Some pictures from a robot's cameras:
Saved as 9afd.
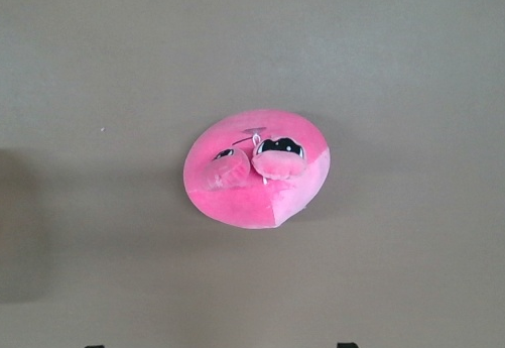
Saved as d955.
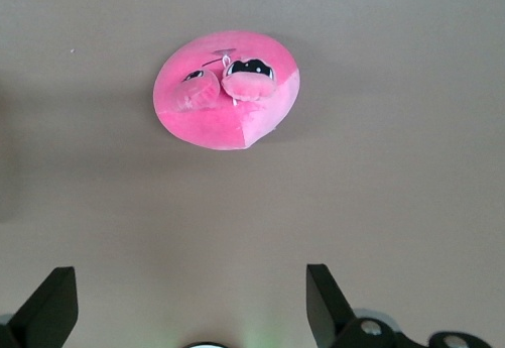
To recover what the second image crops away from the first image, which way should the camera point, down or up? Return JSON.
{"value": "up"}

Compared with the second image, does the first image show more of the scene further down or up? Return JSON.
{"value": "up"}

